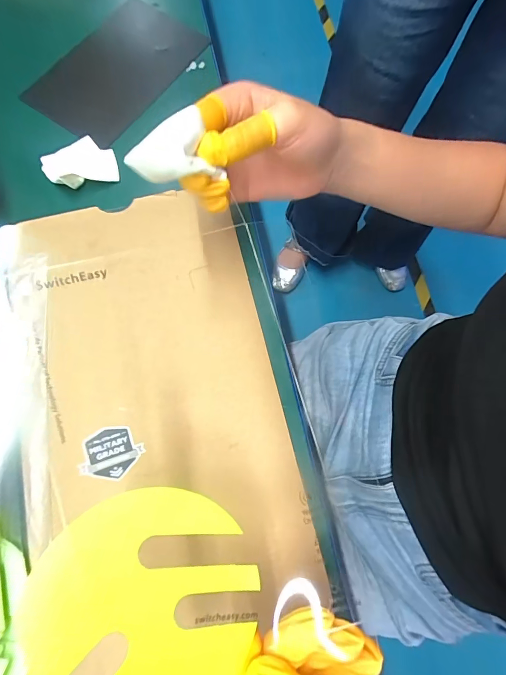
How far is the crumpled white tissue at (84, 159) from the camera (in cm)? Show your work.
Endpoints: (41, 169), (115, 157)
Actual size: about 6.6 cm
Apparent size = sqrt((115 - 41)^2 + (169 - 157)^2) = 75 px
Focal length: about 350 px
Depth = focal length * actual size / apparent size = 350 * 6.6 / 75 = 30.8 cm
